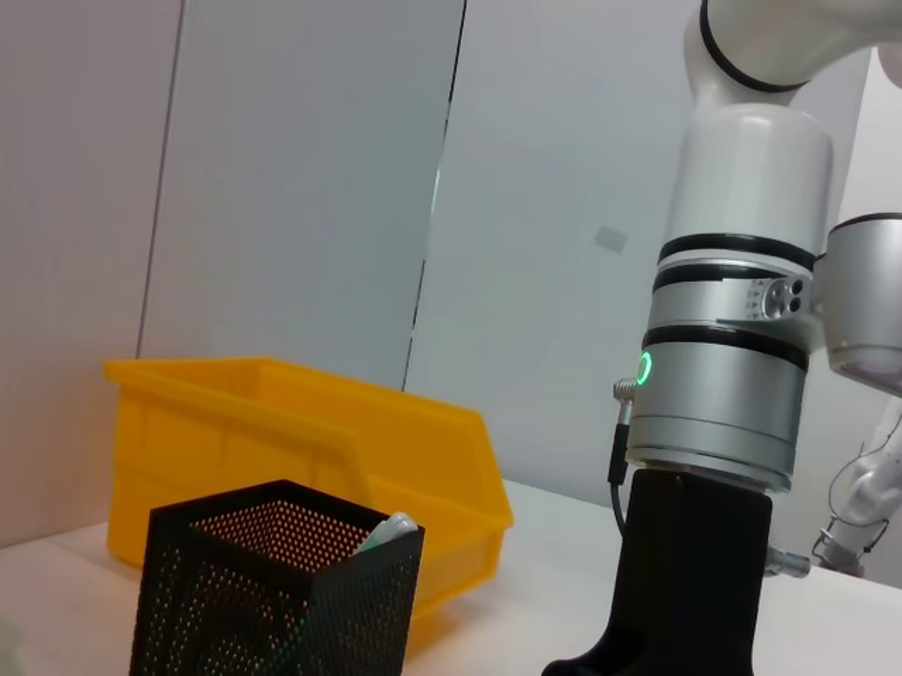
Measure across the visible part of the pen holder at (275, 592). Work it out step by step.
Actual span ≈ 9.9 cm
Opposite edges: (141, 578), (417, 578)
Apparent span = 417 - 141 = 276 px
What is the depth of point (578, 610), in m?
0.57
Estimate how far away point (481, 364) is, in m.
0.93
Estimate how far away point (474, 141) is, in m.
0.93
